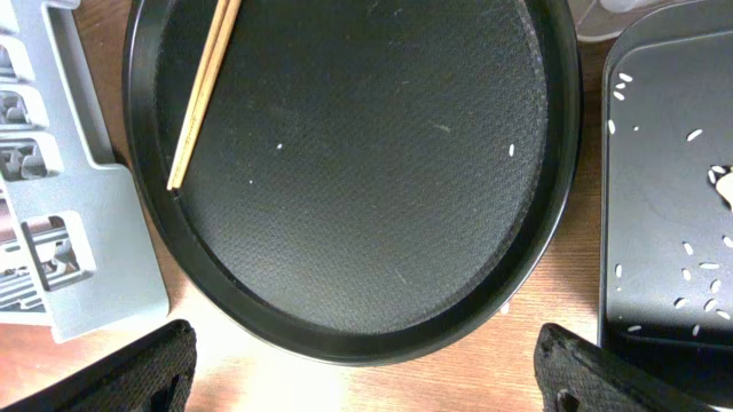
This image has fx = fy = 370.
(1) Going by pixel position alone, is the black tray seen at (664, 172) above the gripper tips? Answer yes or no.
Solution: Yes.
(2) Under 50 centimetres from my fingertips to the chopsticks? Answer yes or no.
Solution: yes
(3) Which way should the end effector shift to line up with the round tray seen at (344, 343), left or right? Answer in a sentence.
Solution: The answer is left.
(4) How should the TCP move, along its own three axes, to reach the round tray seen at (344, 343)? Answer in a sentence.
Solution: You'd move 1.7 centimetres to the left, 16.1 centimetres down and 16.0 centimetres forward.
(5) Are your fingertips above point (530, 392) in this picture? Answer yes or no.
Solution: Yes.
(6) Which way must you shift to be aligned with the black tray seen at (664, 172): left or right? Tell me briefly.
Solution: Going by the photo, right.
